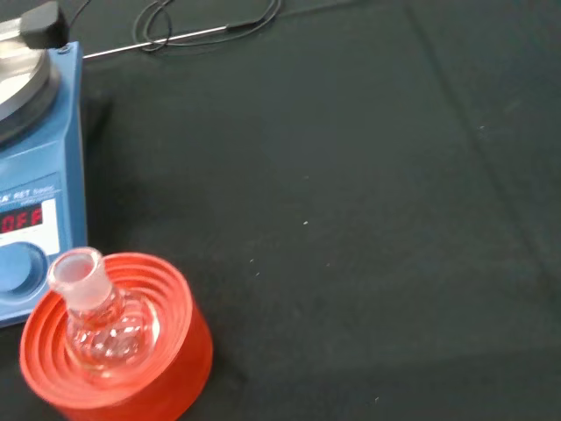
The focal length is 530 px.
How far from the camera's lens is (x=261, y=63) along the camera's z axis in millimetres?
520

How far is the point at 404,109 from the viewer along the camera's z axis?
45.1cm

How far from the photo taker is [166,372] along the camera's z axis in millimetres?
272

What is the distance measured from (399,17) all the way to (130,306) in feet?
1.33

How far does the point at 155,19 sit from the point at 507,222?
0.44 metres

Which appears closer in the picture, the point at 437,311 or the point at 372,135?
the point at 437,311

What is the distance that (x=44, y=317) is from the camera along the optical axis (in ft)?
0.99

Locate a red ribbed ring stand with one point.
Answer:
(172,356)

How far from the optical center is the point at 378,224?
14.77 inches

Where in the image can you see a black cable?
(253, 25)

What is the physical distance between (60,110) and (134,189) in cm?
8.0

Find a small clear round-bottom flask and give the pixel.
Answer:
[93,311]

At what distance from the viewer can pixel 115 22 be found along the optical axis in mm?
606

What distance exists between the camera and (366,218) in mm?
380

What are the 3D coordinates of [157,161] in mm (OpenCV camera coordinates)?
(-105, -41, 446)

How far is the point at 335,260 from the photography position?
1.179ft

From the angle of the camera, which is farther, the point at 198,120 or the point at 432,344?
the point at 198,120

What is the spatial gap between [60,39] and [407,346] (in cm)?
31.9

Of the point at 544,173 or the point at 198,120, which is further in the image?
the point at 198,120

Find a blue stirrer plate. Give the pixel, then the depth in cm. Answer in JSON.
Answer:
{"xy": [31, 203], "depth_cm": 36.1}

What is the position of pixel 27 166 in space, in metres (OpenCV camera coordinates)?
(-0.177, -0.031, 0.374)
